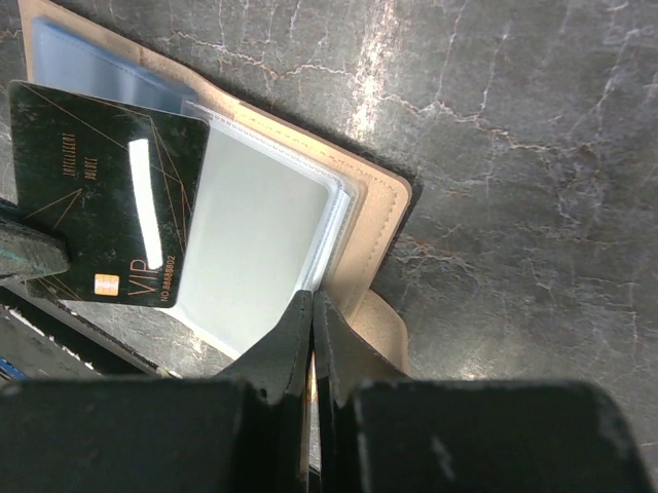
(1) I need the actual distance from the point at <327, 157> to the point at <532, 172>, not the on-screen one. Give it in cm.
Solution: 5.5 centimeters
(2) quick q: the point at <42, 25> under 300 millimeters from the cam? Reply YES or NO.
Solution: YES
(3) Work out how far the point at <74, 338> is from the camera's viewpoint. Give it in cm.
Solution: 26.1 centimeters
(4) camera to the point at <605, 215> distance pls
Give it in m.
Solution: 0.108 meters
